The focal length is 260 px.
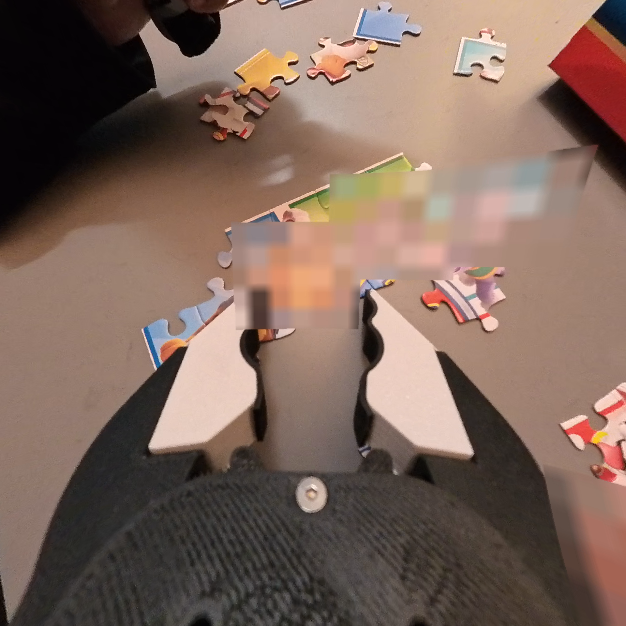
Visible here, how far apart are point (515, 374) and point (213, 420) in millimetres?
156

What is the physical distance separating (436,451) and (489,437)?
0.048ft

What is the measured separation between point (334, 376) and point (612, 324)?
160 millimetres

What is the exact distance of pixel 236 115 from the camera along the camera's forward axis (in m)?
0.188

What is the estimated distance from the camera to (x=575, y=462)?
132mm

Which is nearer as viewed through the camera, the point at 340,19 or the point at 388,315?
the point at 388,315

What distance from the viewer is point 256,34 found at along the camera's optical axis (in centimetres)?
20.8

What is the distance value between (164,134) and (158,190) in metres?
0.046

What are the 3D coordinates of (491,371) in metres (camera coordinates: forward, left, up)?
(0.144, -0.098, -0.032)

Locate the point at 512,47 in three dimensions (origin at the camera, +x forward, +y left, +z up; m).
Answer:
(0.200, -0.152, 0.202)

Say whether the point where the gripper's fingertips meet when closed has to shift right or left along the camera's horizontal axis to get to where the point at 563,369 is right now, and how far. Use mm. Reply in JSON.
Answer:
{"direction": "right", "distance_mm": 137}

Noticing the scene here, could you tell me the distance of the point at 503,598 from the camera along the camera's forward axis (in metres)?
0.039

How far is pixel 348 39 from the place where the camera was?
0.205 meters

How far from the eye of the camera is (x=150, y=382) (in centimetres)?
7.8

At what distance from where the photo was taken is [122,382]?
5.74 inches

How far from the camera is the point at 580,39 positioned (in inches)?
6.34

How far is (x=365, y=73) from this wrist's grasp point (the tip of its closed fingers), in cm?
17.6

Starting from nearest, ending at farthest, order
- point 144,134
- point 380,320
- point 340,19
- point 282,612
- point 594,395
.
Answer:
point 282,612 < point 380,320 < point 594,395 < point 144,134 < point 340,19

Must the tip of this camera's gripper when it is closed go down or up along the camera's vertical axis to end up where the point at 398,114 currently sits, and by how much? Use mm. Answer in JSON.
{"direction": "up", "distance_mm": 127}

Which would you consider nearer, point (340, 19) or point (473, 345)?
point (473, 345)

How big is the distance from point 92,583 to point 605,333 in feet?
0.744

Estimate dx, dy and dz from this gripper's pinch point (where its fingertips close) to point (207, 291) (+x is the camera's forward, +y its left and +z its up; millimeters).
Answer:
(5, 63, -2)

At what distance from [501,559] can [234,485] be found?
4.7cm

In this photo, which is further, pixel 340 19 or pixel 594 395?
pixel 340 19

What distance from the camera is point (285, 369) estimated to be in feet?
0.480

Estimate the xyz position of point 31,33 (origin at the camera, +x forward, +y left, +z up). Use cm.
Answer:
(12.6, 13.5, 13.4)

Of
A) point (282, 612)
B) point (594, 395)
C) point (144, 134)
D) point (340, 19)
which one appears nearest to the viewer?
point (282, 612)
